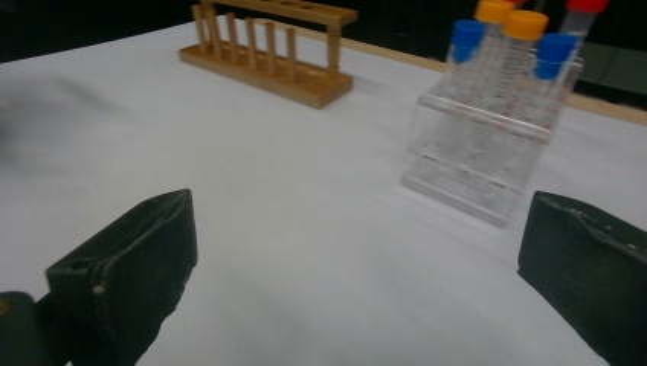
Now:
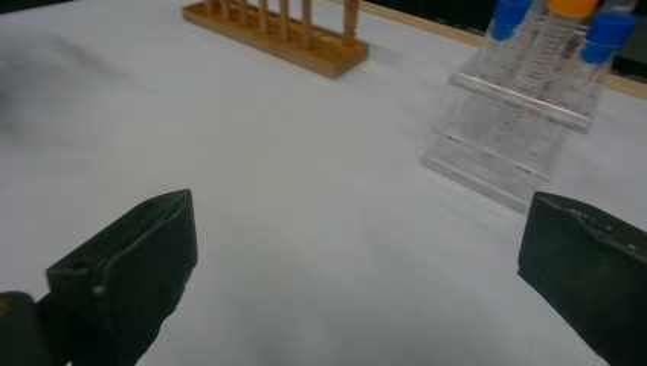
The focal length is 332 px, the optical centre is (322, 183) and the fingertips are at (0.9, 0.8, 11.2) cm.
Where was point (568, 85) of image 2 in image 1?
[530, 102]
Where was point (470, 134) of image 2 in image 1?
[446, 153]
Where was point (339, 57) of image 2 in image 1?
[323, 88]
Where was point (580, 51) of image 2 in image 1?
[534, 69]
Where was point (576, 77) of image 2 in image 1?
[536, 94]
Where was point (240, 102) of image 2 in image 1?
[228, 132]
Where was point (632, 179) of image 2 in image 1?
[610, 192]
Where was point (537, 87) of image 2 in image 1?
[503, 105]
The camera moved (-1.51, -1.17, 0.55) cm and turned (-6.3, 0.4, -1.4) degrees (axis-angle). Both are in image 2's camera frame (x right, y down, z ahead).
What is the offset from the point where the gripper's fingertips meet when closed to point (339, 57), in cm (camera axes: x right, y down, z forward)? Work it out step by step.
In image 1: (323, 88)
Lens distortion: small
Corrected for the turn = (323, 88) rotated by (6.3, -0.4, 1.4) degrees = (324, 47)
Parallax in x = 324 − 339 = -15 px
Pixels from centre = 324 − 322 = 2 px
Depth = (focal length × move right − pixels from centre × move ahead) / parallax = (332 × (-1.51) − 2 × 0.55) / (-15) = (-501.32 − 1.1) / (-15) = -502.42 / (-15) = 33.5 cm
Right of the camera = (x − centre x) × depth / focal length = (339 − 322) × 33.5 / 332 = 1.7 cm
Down from the camera = (y − centre y) × depth / focal length = (57 − 183) × 33.5 / 332 = -12.7 cm
Offset = (right, down, depth) − fingertips = (1.7, -12.7, 33.5) − (0.9, 0.8, 11.2) = (0.8, -13.5, 22.3) cm
Would the fingertips close on that exact spot? no
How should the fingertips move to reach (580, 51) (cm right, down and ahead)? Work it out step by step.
In image 1: (534, 69)
Lens distortion: small
Corrected for the turn = (534, 69) rotated by (6.3, -0.4, 1.4) degrees = (543, 33)
Parallax in x = 543 − 580 = -37 px
Pixels from centre = 543 − 322 = 221 px
Depth = (focal length × move right − pixels from centre × move ahead) / parallax = (332 × (-1.51) − 221 × 0.55) / (-37) = (-501.32 − 121.55) / (-37) = -622.87 / (-37) = 16.8 cm
Right of the camera ≈ 13.2 cm
Down from the camera ≈ -6.8 cm
Offset = (right, down, depth) − fingertips = (13.2, -6.8, 16.8) − (0.9, 0.8, 11.2) = (12.3, -7.6, 5.6) cm
Would the fingertips close on that exact spot? no
